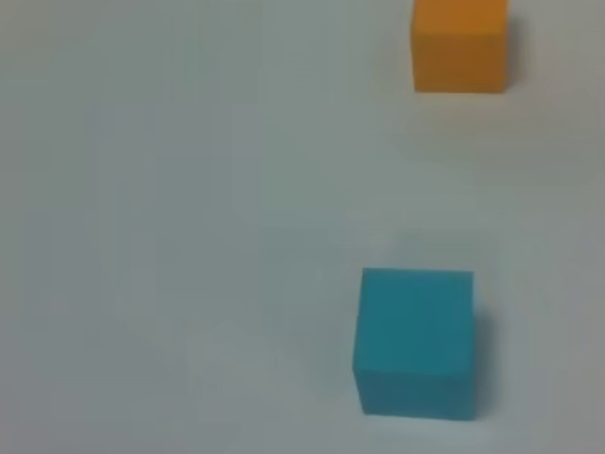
With y measured upward from the image's bottom edge, which of the loose blue cube located at 416,341 or the loose orange cube located at 459,30 comes first when sorting by y ascending?
The loose blue cube.
Would the loose blue cube located at 416,341 be in the half of this photo touching the neighbouring image if the neighbour went on the right?
Yes.
With y measured downward from the top of the image, whose center has the lower y number, the loose orange cube located at 459,30 or the loose blue cube located at 416,341?
The loose orange cube.
